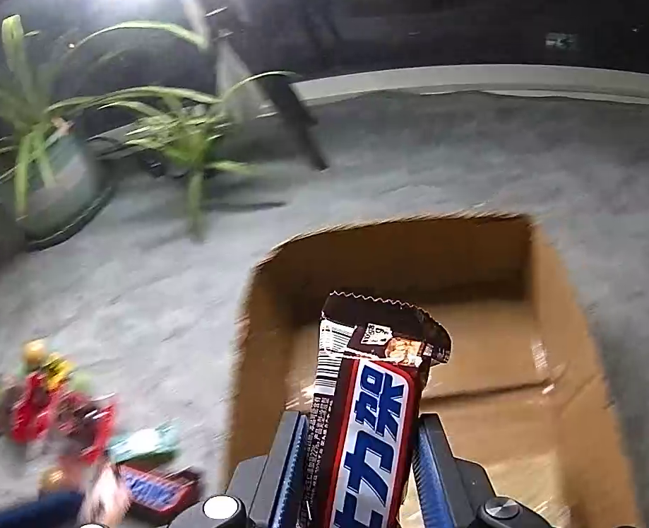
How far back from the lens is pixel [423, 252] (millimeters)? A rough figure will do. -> 264 millimetres.
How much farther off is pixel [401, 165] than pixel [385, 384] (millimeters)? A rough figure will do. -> My estimate is 282 millimetres.
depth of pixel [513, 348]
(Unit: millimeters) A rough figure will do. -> 241 millimetres, roughly.
